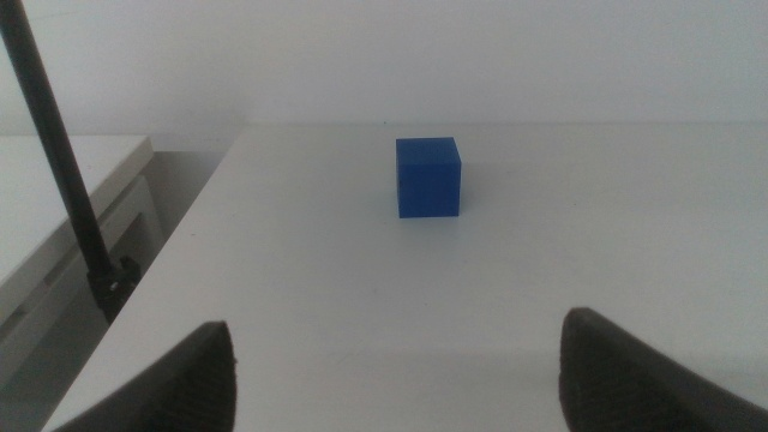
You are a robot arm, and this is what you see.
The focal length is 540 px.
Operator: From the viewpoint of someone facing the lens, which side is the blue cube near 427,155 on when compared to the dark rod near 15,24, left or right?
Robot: Left
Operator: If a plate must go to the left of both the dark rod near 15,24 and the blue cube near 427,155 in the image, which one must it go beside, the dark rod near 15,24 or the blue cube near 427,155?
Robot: The dark rod
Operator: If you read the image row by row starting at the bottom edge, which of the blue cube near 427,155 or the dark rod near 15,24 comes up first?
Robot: The blue cube
